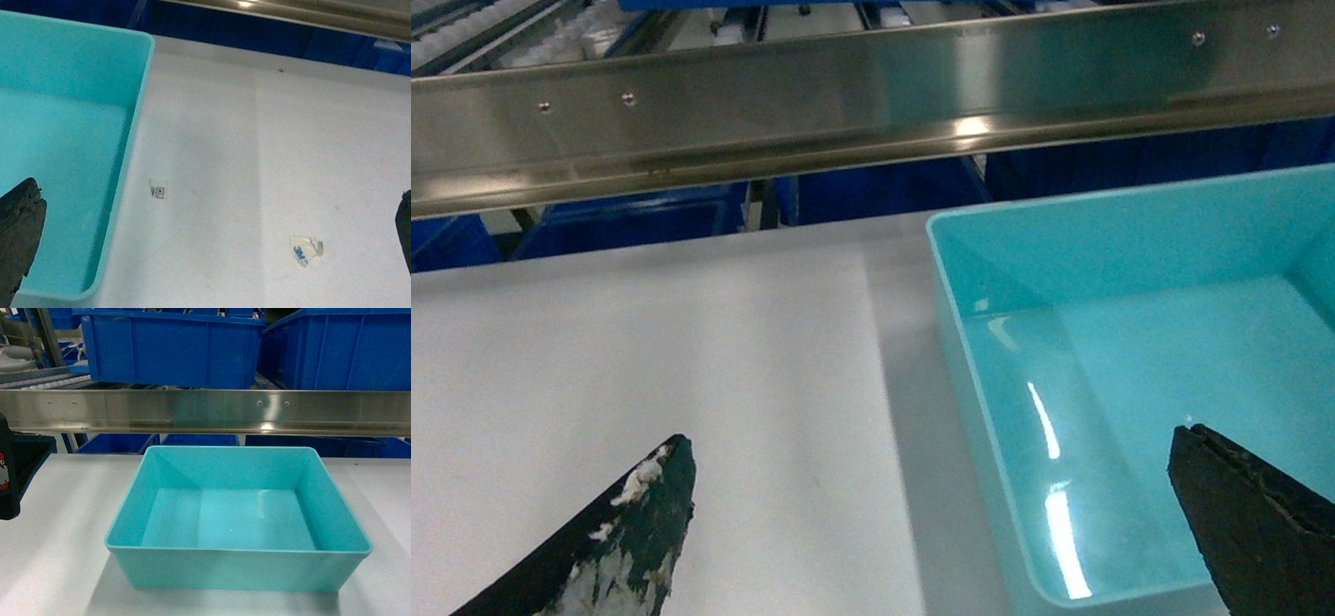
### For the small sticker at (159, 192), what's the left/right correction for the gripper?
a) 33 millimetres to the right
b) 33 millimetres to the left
b

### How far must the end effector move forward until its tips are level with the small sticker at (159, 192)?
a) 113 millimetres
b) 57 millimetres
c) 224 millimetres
c

